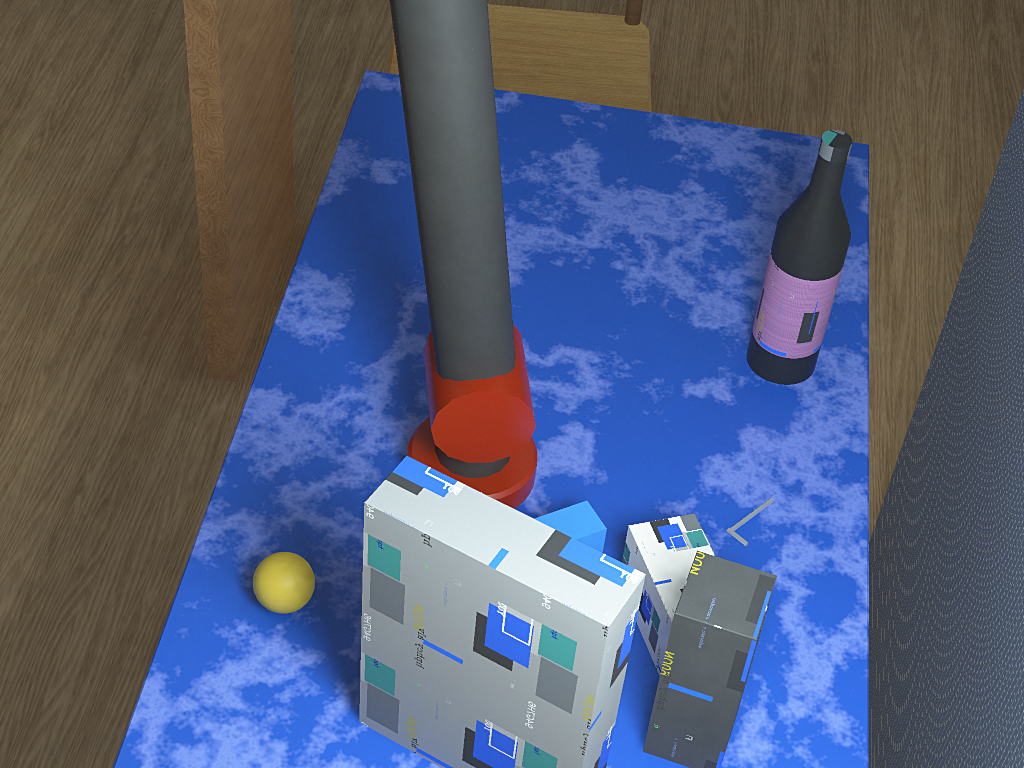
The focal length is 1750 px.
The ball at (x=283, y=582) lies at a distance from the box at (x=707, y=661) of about 0.40 metres.
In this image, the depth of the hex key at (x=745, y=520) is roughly 1.74 metres.
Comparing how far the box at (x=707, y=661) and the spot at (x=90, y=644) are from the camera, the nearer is the box at (x=707, y=661).
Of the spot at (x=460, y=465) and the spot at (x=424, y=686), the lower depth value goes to the spot at (x=424, y=686).
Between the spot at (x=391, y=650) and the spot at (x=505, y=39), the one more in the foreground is the spot at (x=391, y=650).
